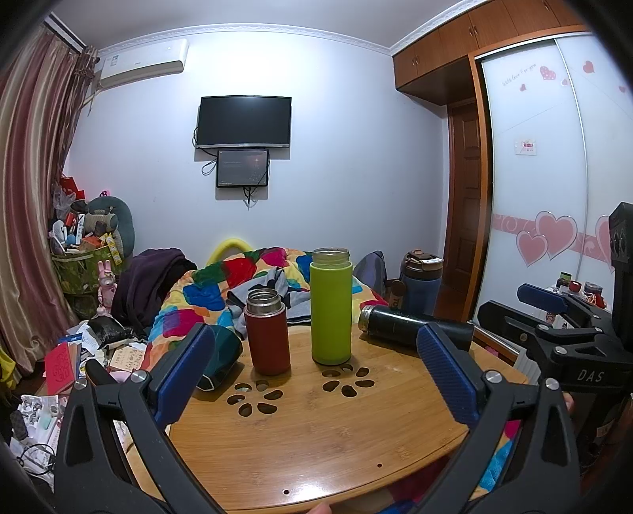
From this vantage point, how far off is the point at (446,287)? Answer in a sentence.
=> The range from the camera to the point at (446,287) is 2.45 m.
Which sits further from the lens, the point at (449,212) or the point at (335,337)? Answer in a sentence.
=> Of the pair the point at (335,337) and the point at (449,212), the one farther out is the point at (449,212).
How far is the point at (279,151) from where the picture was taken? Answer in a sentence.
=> The range from the camera to the point at (279,151) is 1.83 m.
